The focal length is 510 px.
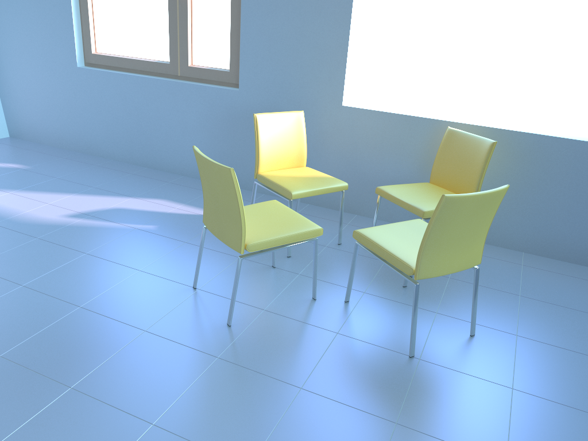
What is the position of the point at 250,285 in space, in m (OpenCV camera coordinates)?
(-0.21, 0.32, 2.50)

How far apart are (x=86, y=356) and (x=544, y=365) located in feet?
5.94

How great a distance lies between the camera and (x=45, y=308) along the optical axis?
220 cm

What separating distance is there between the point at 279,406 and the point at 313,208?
6.27 feet

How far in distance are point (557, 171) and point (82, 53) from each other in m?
3.55

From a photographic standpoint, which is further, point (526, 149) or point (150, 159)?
point (150, 159)

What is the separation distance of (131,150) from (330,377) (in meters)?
2.86

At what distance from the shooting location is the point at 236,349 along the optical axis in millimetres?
2028

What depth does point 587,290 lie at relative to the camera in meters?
2.69

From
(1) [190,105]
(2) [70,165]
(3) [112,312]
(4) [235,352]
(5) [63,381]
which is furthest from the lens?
(2) [70,165]

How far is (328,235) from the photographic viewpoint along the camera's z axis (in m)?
3.11

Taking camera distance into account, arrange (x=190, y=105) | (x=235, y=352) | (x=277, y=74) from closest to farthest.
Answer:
(x=235, y=352)
(x=277, y=74)
(x=190, y=105)

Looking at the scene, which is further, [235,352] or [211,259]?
[211,259]

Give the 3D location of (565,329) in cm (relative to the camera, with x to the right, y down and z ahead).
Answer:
(124, 50, 233)

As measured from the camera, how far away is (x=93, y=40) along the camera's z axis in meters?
3.98

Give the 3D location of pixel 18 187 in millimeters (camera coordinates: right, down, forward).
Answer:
(-1891, -227, 3497)

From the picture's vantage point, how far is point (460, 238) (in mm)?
1967

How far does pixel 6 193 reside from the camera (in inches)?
133

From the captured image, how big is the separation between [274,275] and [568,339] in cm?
138

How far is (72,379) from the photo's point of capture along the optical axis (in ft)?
5.94

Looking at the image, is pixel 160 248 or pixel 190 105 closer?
pixel 160 248

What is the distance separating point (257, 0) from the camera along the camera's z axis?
3.25 m

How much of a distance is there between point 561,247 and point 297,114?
5.70 ft
